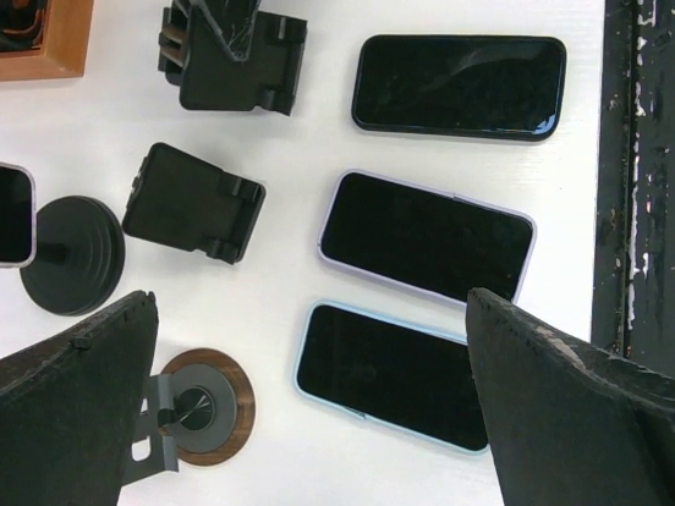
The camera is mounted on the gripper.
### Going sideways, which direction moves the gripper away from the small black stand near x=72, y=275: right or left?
right

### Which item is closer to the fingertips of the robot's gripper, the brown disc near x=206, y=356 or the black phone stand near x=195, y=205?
the black phone stand

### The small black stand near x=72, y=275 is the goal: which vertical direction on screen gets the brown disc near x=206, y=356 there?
up

